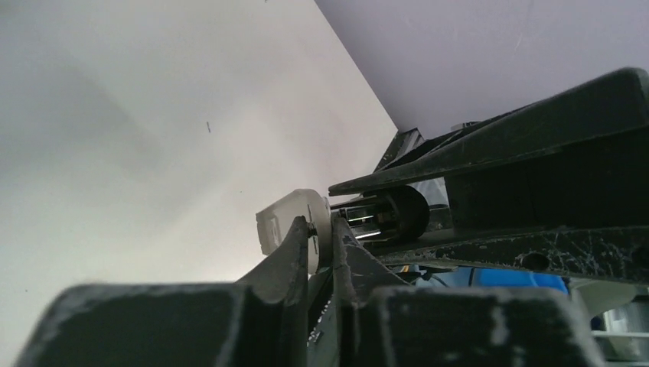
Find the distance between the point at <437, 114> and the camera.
67.4 centimetres.
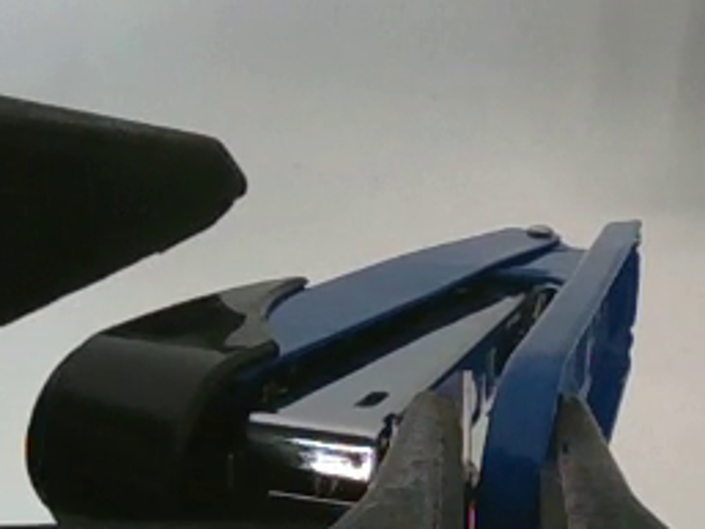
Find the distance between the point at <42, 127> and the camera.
19.0 centimetres.
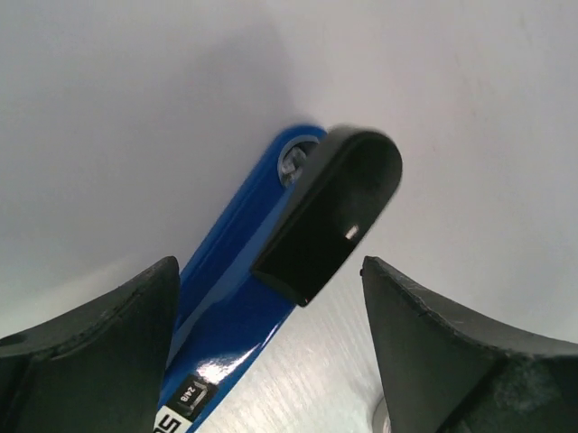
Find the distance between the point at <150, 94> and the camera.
14.9 centimetres.
